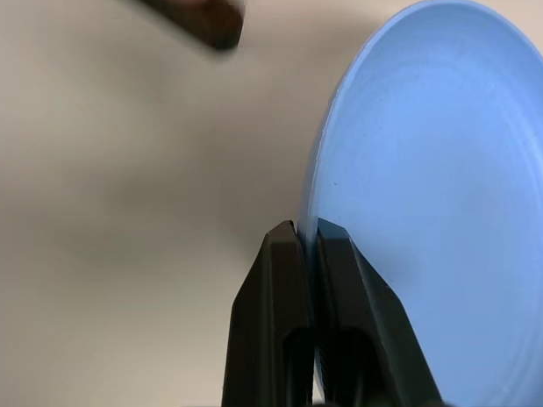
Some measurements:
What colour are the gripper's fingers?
Black

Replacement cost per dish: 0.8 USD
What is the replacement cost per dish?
0.8 USD

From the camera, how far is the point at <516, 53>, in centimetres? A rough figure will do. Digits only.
16

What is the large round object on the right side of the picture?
A plate

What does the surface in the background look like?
It is a plain, pale beige surface that looks blurry.

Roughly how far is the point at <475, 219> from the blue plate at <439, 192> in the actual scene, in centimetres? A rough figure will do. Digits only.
3

